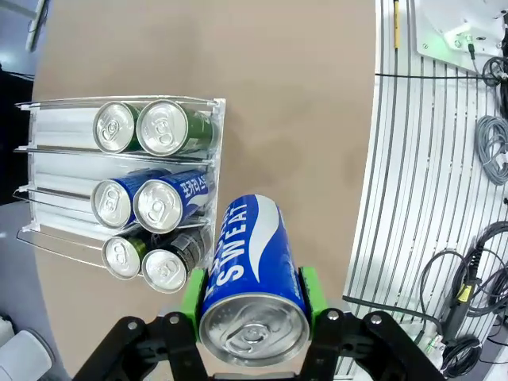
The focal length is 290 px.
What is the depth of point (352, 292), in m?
0.542
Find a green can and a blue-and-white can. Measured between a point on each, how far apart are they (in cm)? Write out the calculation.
Green can: at (170, 128), depth: about 24.9 cm
Blue-and-white can: at (170, 198), depth: about 26.0 cm
Difference in the image plane: about 6.4 cm
Depth difference = 26.0 - 24.9 = 1.1 cm
Straight-line distance = sqrt(difference in the image plane^2 + depth difference^2) = sqrt(6.4^2 + 1.1^2) = 6.5 cm
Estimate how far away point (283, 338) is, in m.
0.114
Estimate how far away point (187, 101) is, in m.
0.382
